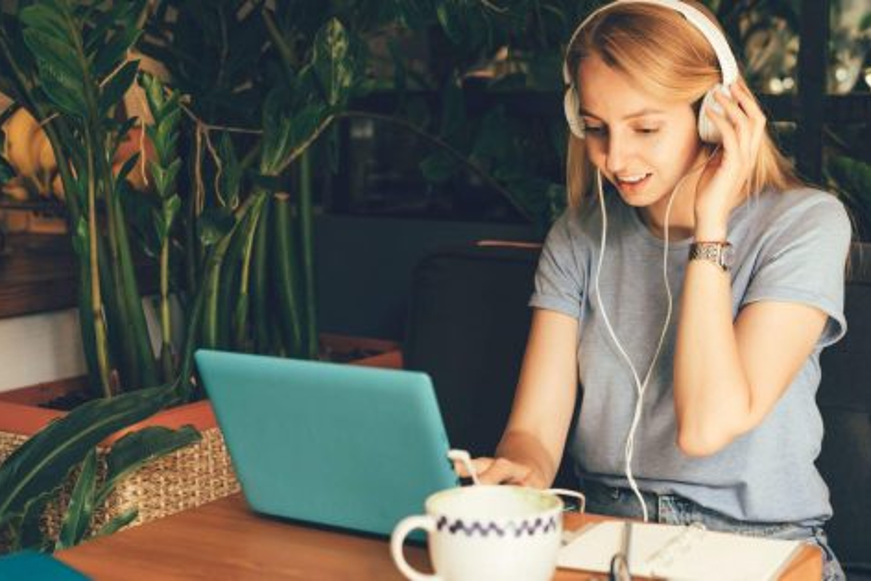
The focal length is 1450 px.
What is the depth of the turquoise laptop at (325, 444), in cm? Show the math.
Endpoints: (196, 354), (456, 483)
True size ≈ 26.7 cm
Apparent size = √((456 - 196)² + (483 - 354)²) = 290 px
Distance from the camera = focal length × true size / apparent size = 1450 × 26.7 / 290 = 133.5 cm
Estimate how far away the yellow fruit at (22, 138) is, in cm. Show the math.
Endpoints: (23, 109), (27, 175)
True size ≈ 14.5 cm
Apparent size = √((27 - 23)² + (175 - 109)²) = 66 px
Distance from the camera = focal length × true size / apparent size = 1450 × 14.5 / 66 = 318.6 cm
